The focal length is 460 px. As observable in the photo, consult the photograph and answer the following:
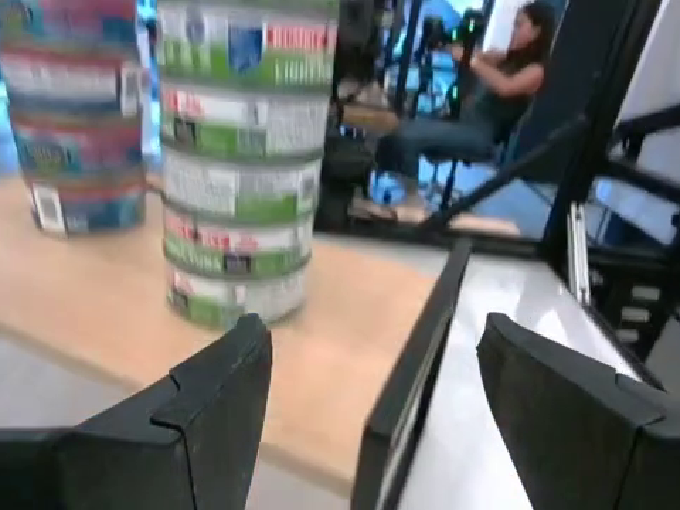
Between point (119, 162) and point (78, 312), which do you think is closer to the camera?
point (78, 312)

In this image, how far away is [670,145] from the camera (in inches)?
101.87

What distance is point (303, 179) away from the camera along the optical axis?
22.2 cm

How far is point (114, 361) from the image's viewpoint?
0.221 m

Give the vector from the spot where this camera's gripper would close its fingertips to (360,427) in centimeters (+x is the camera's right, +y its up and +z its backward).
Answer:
(0.1, -5.8, -10.0)

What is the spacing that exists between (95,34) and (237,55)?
0.482ft

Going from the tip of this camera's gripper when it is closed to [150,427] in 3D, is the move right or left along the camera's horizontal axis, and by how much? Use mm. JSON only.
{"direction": "left", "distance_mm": 32}

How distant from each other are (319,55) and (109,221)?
20.5cm

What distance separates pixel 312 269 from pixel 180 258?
0.120 meters

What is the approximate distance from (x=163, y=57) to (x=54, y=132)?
0.453 ft

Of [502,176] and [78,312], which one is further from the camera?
[502,176]

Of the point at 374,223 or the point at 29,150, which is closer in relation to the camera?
the point at 29,150

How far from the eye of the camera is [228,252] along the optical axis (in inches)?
8.78

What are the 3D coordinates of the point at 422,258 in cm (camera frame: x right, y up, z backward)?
(12.7, -0.6, -71.0)

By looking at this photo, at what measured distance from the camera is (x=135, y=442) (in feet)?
0.155

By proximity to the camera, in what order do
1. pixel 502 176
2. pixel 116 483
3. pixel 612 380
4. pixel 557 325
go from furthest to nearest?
pixel 502 176
pixel 557 325
pixel 612 380
pixel 116 483

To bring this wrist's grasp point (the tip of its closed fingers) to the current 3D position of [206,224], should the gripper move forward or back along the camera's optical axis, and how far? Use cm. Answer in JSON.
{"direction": "forward", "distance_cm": 11.0}

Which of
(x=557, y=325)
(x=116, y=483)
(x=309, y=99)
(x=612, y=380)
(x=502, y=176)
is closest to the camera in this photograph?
(x=116, y=483)

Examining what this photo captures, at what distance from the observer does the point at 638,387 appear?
0.227 ft

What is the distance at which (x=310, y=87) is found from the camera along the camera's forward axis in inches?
8.03

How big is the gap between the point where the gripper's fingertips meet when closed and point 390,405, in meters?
0.078

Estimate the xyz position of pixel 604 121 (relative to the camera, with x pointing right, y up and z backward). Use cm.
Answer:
(37.8, 19.2, -66.1)

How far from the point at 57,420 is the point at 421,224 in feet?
1.842

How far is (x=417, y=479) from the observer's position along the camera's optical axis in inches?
14.08

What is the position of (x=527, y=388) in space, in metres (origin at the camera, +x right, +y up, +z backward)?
(0.034, -0.024, -0.083)

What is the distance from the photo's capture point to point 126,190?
0.325m

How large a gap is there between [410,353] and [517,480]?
240 mm
